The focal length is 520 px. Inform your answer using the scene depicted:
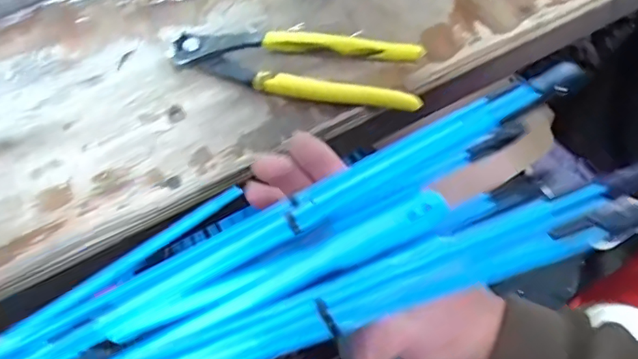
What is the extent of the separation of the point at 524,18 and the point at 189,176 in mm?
263

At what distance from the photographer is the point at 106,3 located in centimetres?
38.4

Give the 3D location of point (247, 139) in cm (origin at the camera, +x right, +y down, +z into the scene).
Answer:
(-4.4, -2.5, 32.4)

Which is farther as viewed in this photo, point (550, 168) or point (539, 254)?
point (550, 168)

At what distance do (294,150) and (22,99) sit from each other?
0.660ft

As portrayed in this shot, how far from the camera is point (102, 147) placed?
326 millimetres

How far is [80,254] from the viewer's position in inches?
11.68

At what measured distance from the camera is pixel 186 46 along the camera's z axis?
0.35m

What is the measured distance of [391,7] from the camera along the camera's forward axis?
1.269 feet

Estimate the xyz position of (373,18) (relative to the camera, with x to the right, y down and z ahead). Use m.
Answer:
(0.040, -0.118, 0.385)

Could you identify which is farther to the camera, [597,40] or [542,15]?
[597,40]

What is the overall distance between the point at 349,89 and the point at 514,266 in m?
0.17

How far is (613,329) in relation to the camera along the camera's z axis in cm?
25.7

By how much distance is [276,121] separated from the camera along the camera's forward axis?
335mm

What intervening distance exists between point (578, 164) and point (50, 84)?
88.7cm

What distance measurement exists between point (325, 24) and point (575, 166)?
74.1cm

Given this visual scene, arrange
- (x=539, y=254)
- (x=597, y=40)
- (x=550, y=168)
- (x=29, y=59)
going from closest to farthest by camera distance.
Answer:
1. (x=539, y=254)
2. (x=29, y=59)
3. (x=550, y=168)
4. (x=597, y=40)

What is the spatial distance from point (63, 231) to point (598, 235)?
27.1 centimetres

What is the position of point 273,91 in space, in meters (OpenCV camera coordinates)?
(-0.029, -0.057, 0.335)

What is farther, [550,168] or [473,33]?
[550,168]

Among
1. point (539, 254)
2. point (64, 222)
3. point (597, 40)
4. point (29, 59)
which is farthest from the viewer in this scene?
point (597, 40)

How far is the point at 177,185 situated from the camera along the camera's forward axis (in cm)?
31.2

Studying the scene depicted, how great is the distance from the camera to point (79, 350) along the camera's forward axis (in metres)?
0.21
